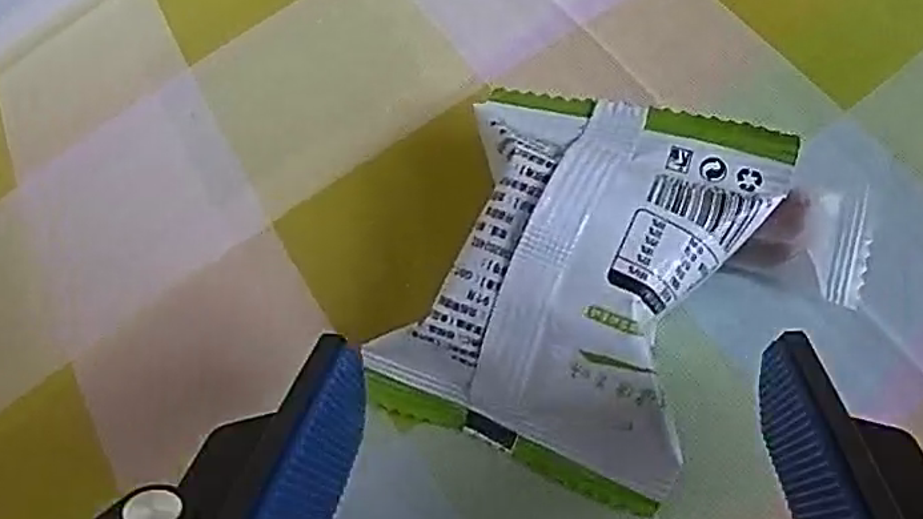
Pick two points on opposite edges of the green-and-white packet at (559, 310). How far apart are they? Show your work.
True size: about 6.5 cm
Edges: (505, 448), (641, 107)
Size in the image = sqrt((641 - 505)^2 + (448 - 107)^2) = 367 px
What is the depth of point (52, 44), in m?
0.200
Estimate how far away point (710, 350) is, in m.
0.145
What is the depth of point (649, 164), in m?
0.142
